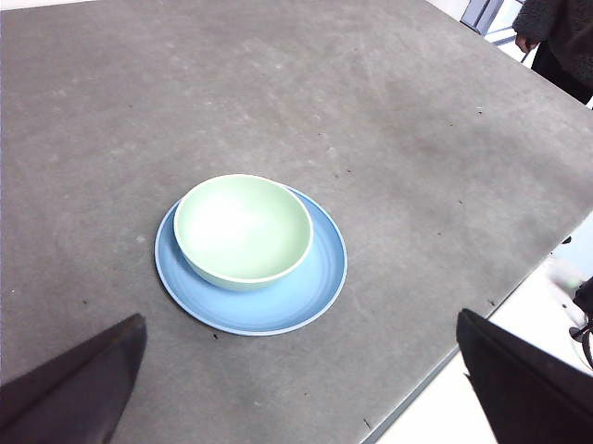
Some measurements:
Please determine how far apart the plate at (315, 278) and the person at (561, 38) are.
Straight line: 110.5 cm.
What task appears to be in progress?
Stacking a bowl on a plate
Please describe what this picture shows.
A pale green bowl rests on a blue plate on a dark grey tabletop, with dark gripper fingers at the lower edges and part of a person at the upper right.
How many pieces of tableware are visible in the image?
Two pieces
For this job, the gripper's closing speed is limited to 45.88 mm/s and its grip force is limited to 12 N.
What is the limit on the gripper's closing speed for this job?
The gripper's closing speed is limited to 45.88 mm/s.
